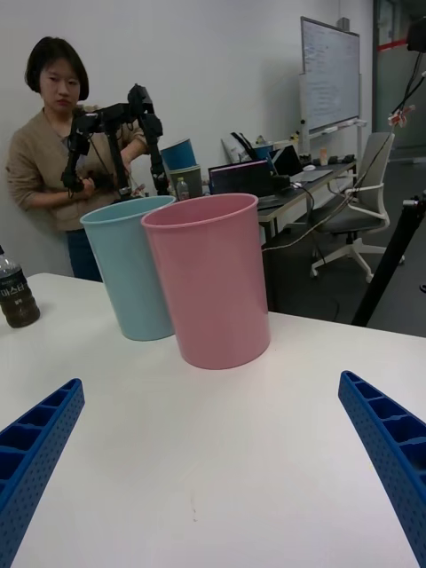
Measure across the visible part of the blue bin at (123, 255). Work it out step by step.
Real size ≈ 24.6 cm
Edge pixels: (127, 201), (127, 337)
Apparent size = 337 - 201 = 136 px
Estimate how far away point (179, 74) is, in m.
2.204
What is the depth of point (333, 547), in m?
0.268
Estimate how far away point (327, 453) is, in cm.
34.3
